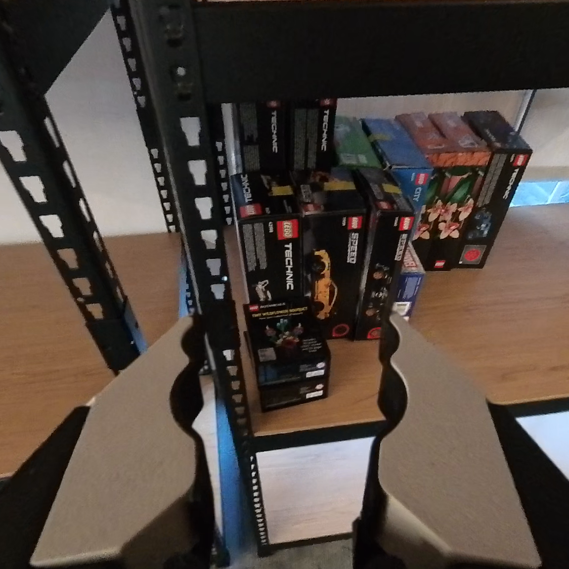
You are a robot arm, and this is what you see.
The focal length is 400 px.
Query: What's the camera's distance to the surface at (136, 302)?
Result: 83.8 centimetres.
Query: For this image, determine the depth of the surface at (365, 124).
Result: Around 84.6 centimetres.
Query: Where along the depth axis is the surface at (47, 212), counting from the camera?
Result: 32.5 centimetres.
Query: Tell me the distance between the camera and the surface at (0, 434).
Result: It's 59.8 centimetres away.
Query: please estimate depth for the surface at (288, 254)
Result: 61.3 centimetres or so.
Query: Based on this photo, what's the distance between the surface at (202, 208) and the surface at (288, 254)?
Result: ~27.3 centimetres
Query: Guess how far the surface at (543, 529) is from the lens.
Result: Roughly 5.8 centimetres from the viewpoint.
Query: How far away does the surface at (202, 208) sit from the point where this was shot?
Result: It's 35.2 centimetres away.
